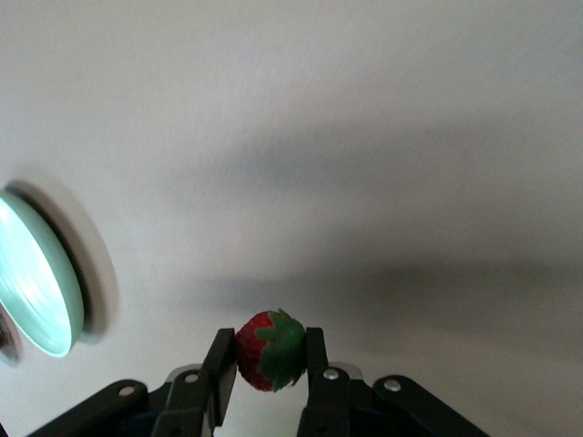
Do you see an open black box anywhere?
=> No
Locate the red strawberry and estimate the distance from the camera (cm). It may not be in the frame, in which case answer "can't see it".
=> <268, 350>, 14.3 centimetres
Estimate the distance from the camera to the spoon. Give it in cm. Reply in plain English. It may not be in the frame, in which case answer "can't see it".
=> can't see it
